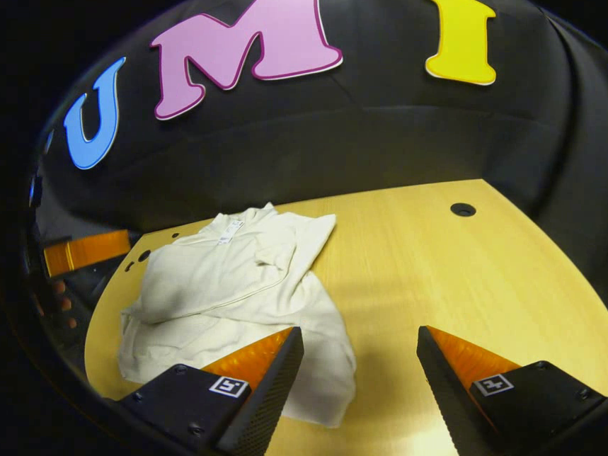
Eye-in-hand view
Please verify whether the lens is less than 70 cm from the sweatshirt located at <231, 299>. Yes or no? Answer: yes
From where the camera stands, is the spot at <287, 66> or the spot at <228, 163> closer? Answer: It looks like the spot at <287, 66> is nearer.
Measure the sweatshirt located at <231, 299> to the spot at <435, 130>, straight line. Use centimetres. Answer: Approximately 51.6 cm.
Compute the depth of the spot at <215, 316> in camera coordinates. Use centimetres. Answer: Estimated at 31.4 cm.
